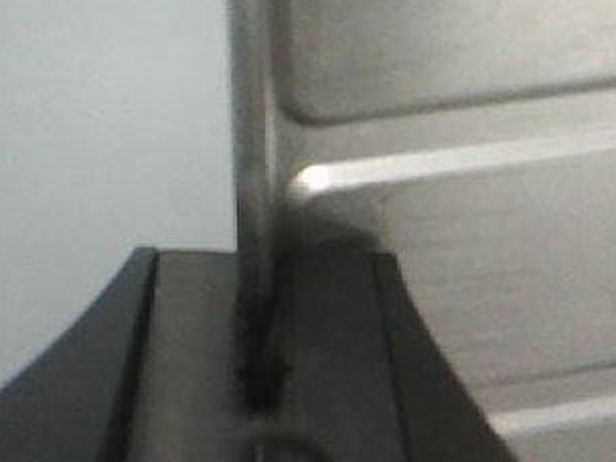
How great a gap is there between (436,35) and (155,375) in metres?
0.044

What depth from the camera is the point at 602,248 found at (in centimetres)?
11.6

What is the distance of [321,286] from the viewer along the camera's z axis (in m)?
0.107

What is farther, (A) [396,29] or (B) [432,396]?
(A) [396,29]

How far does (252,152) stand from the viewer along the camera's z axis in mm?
112

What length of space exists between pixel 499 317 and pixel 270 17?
0.143 feet

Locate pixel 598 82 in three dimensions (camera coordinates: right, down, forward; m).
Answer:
(0.031, -0.016, 0.108)

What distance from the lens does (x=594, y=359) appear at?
12.5 cm

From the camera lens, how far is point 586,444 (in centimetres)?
13.6

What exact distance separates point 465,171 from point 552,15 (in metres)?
0.019

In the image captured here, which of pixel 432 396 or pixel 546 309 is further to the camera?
pixel 546 309

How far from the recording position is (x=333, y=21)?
0.376 ft

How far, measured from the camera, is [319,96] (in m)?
0.108

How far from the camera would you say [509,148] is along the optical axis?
0.108m

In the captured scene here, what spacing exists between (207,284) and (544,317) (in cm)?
3.9

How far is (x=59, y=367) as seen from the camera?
88 millimetres

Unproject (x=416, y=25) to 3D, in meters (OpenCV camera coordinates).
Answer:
(0.012, -0.022, 0.108)

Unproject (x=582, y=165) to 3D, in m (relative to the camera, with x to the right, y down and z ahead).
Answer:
(0.029, -0.007, 0.110)
